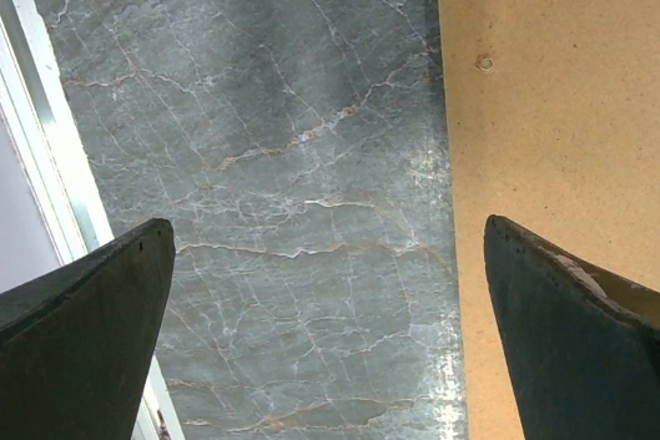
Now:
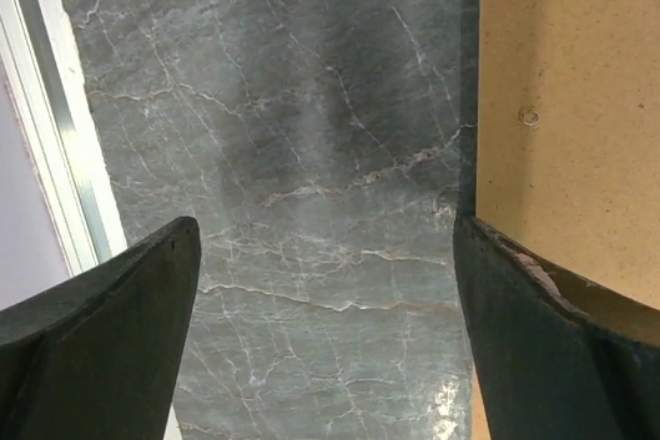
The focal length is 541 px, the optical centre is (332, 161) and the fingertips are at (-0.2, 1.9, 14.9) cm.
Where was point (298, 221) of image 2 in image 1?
[250, 180]
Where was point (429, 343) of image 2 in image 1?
[370, 279]
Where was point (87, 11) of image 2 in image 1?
[58, 13]
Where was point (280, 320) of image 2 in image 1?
[243, 272]
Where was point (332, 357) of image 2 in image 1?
[291, 300]
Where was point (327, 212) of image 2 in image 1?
[272, 170]
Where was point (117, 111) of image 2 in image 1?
[90, 97]
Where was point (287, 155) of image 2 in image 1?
[235, 122]
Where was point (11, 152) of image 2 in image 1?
out of view
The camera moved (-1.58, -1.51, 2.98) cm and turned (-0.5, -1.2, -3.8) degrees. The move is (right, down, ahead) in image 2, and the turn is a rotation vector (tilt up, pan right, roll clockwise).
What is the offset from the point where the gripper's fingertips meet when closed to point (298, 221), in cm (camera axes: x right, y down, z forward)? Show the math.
In image 1: (250, 180)
Lens distortion: small
With the camera's turn undone = (250, 180) rotated by (0.5, 1.2, 3.8) degrees = (261, 170)
Disparity in y = 170 - 221 = -51 px
Pixels from centre = 170 - 161 = 9 px
Depth = (focal length * move down - pixels from centre * move ahead) / disparity = (541 * (-1.51) - 9 * 2.98) / (-51) = (-816.91 - 26.82) / (-51) = -843.73 / (-51) = 16.5 cm
Right of the camera = (x - centre x) * depth / focal length = (298 - 332) * 16.5 / 541 = -1.0 cm
Down from the camera = (y - centre y) * depth / focal length = (221 - 161) * 16.5 / 541 = 1.8 cm
Offset = (right, down, depth) - fingertips = (-1.0, 1.8, 16.5) - (-0.2, 1.9, 14.9) = (-0.8, -0.1, 1.6) cm
Would closing now pinch that exact spot? maybe
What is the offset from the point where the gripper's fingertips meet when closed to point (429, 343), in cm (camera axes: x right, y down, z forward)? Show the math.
In image 1: (370, 279)
Lens distortion: small
With the camera's turn undone = (370, 279) rotated by (0.5, 1.2, 3.8) degrees = (374, 277)
Disparity in y = 277 - 343 = -66 px
Pixels from centre = 277 - 161 = 116 px
Depth = (focal length * move down - pixels from centre * move ahead) / disparity = (541 * (-1.51) - 116 * 2.98) / (-66) = (-816.91 - 345.68) / (-66) = -1162.59 / (-66) = 17.6 cm
Right of the camera = (x - centre x) * depth / focal length = (429 - 332) * 17.6 / 541 = 3.2 cm
Down from the camera = (y - centre y) * depth / focal length = (343 - 161) * 17.6 / 541 = 5.9 cm
Offset = (right, down, depth) - fingertips = (3.2, 5.9, 17.6) - (-0.2, 1.9, 14.9) = (3.4, 4.0, 2.7) cm
Would closing now pinch that exact spot? no
